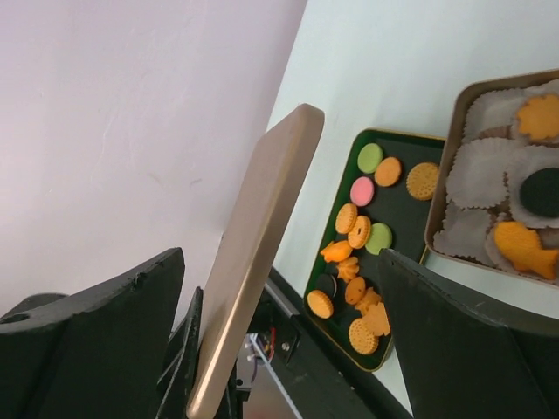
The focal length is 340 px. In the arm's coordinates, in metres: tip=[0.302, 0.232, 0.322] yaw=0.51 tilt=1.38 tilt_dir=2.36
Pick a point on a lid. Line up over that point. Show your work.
Lid: pixel (262, 236)
Going straight down, the gripper lands at: (550, 291)
Gap right in the image ≈ -0.019 m
Gap up in the image ≈ 0.012 m
Image right, in the arm's axes = (cos(yaw), sin(yaw)) = (cos(0.51), sin(0.51)) = (0.873, 0.488)
Image up, in the arm's axes = (-sin(yaw), cos(yaw)) = (-0.488, 0.873)
Move = gap right × image right + gap up × image up = -0.019 × (0.873, 0.488) + 0.012 × (-0.488, 0.873) = (-0.022, 0.001) m
Target = tip + move = (0.302, 0.232) + (-0.022, 0.001) = (0.280, 0.233) m
Length of the move = √((-0.022)² + 0.001²) = 0.022 m
Lined up before the move (within 0.02 m)? 0.022 ≥ 0.02, so no
